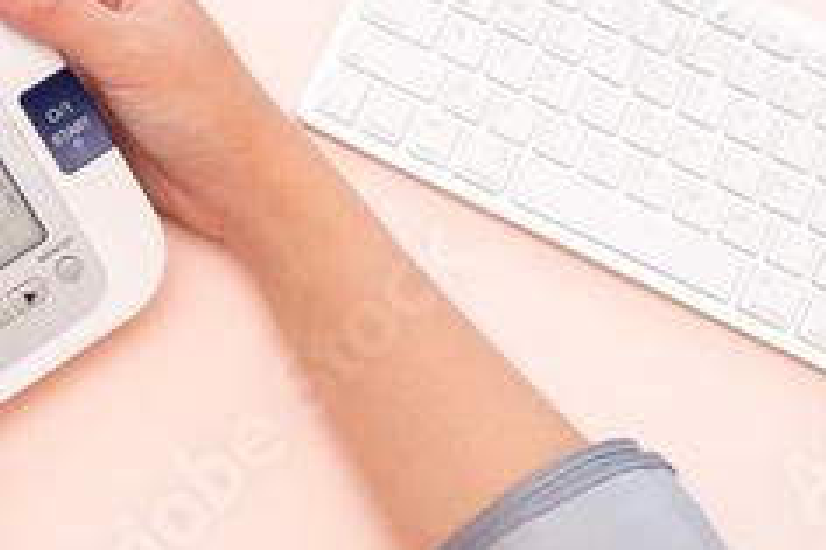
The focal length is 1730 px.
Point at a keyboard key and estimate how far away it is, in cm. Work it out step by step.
Position in the image: (631, 243)
Endpoints: (523, 180), (736, 285)
Apparent size = sqrt((736 - 523)^2 + (285 - 180)^2) = 237 px
True size: about 8.4 cm
Distance from the camera = focal length * true size / apparent size = 1730 * 8.4 / 237 = 61.3 cm
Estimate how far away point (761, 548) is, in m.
0.614
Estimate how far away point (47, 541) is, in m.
0.601
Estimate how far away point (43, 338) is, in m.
0.591
